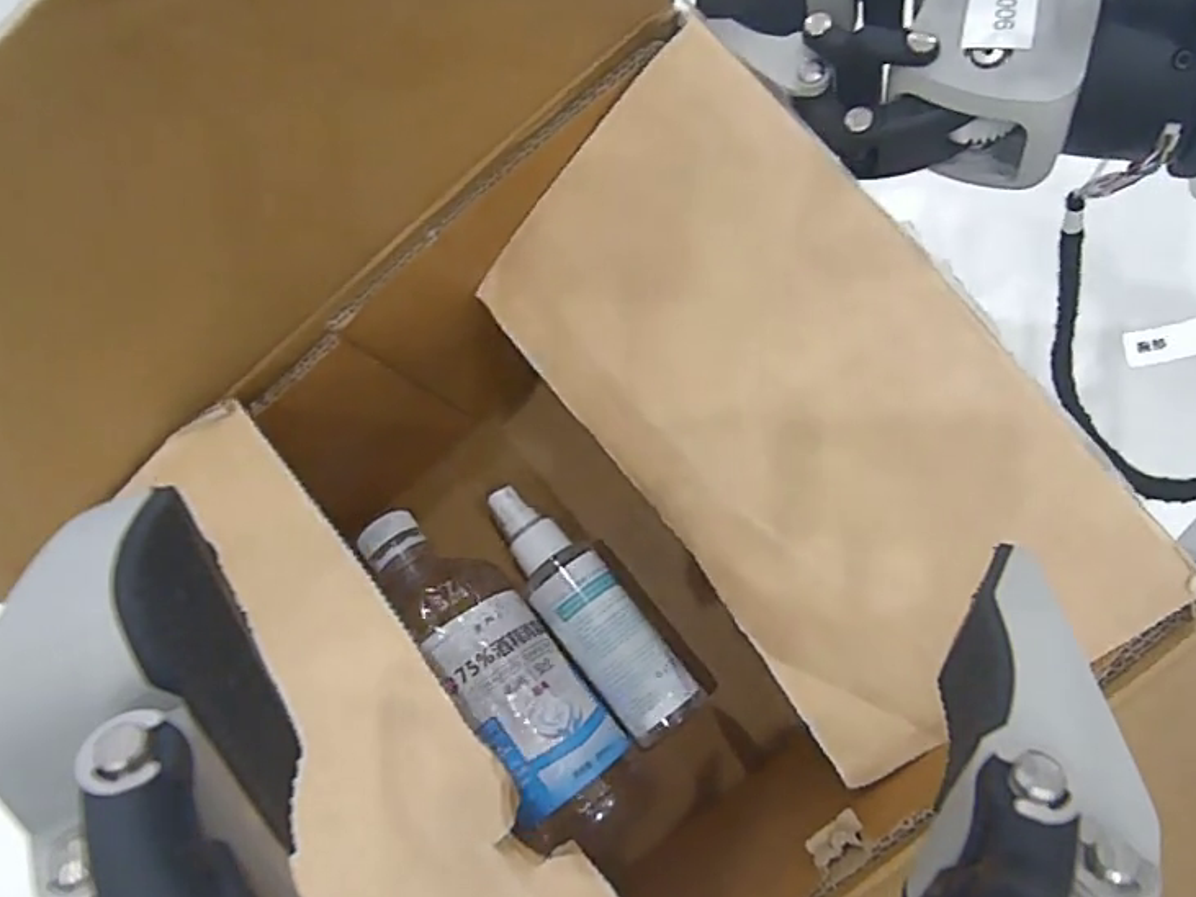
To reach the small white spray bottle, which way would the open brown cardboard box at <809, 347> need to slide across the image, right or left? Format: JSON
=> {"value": "left"}
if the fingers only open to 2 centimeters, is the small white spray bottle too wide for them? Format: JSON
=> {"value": true}
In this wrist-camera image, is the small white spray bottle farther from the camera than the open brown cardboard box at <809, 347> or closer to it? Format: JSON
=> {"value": "farther"}
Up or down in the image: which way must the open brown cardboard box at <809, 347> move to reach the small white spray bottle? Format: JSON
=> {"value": "down"}
